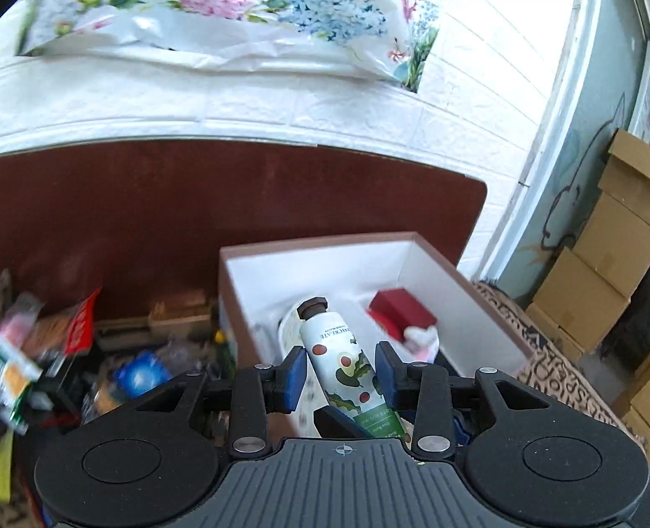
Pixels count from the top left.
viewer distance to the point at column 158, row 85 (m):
0.243
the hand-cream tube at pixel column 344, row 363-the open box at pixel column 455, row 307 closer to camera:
hand-cream tube
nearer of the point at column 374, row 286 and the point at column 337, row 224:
point at column 337, row 224
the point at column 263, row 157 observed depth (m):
0.319
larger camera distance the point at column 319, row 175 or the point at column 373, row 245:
point at column 373, row 245
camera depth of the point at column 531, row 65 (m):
0.445
